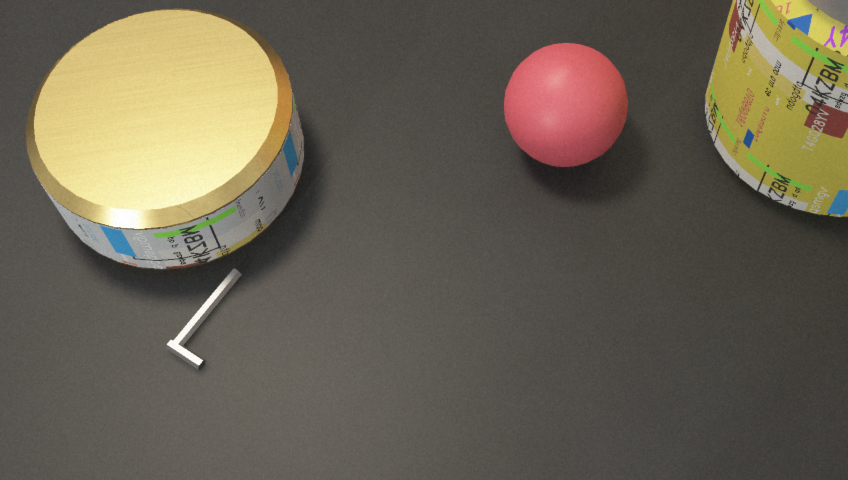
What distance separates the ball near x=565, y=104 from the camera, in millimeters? 337
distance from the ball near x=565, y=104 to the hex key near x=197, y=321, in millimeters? 133
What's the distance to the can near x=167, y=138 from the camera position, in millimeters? 339
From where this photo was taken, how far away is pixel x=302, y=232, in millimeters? 361
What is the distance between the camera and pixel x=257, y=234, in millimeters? 355
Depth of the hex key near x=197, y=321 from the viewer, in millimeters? 344
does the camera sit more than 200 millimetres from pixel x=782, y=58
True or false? true
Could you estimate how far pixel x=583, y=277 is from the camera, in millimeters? 348
